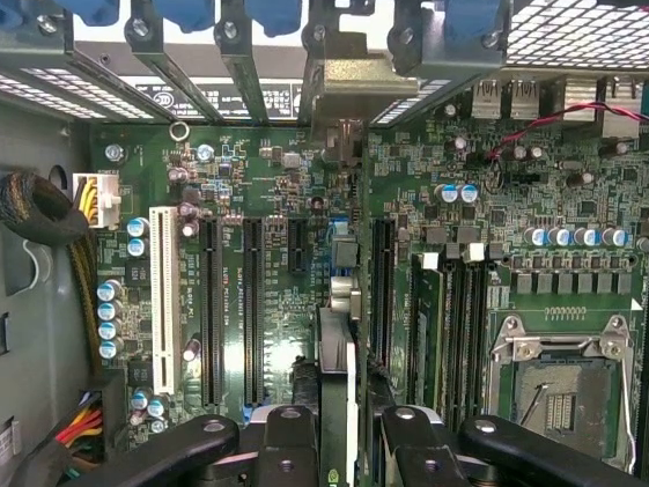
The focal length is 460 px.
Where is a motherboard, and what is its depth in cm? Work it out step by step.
Pixel: (482, 277)
Opposite edges: (99, 317), (647, 299)
Size in pixels = √((647 - 99)² + (317 - 299)²) = 548 px
Real size ≈ 27.0 cm
Distance = focal length × real size / size in pixels = 460 × 27.0 / 548 = 22.7 cm
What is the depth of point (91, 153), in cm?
20.9
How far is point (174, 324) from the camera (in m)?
0.208
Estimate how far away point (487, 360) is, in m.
0.228
